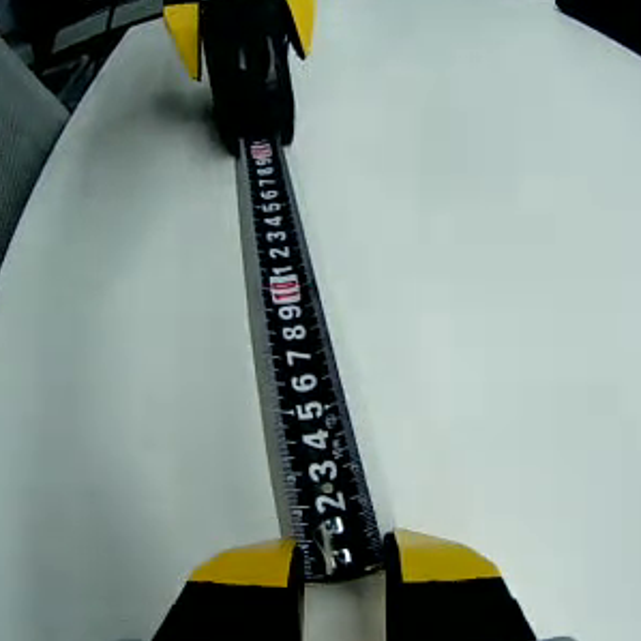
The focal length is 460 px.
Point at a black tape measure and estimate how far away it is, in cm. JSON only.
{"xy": [316, 461], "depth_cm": 13.5}
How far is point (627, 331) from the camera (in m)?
0.161
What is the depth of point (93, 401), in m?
0.158
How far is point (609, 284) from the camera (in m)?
0.176
